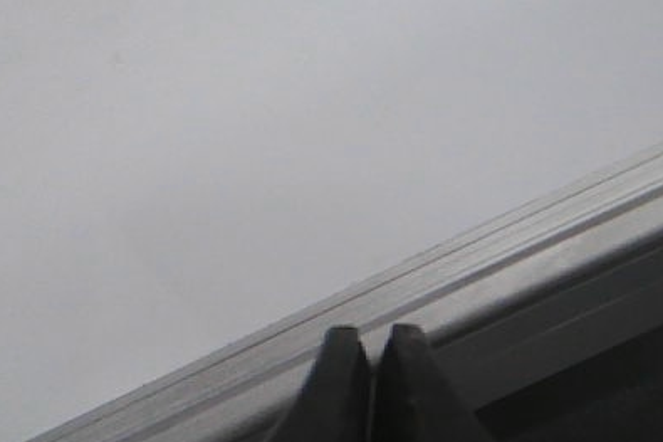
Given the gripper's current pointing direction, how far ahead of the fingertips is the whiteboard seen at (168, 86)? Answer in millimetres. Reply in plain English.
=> The fingertips would draw level with the whiteboard seen at (168, 86) after a forward move of 113 mm.
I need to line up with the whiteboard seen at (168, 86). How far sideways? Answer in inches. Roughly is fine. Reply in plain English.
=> The left/right displacement of the whiteboard seen at (168, 86) relative to the tool tip is 2 in left.
